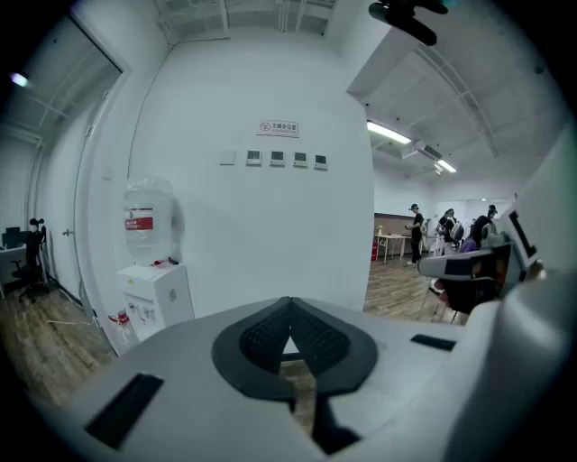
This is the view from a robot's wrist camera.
Point to a white wall.
=> [271, 226]
